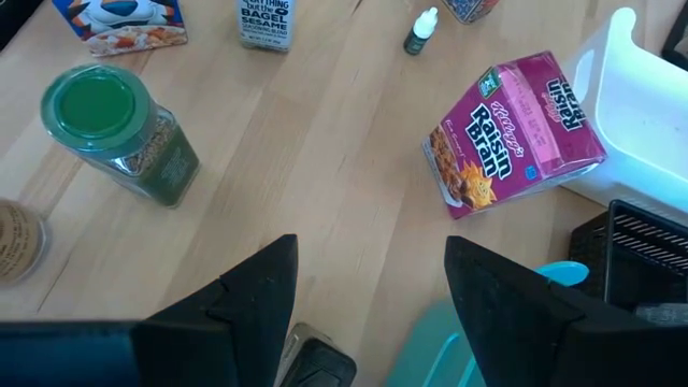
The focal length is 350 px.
> I'm about to grab the pink raisin-bran box. How wide is it? (Unit: centimetres) Number only.
7.3
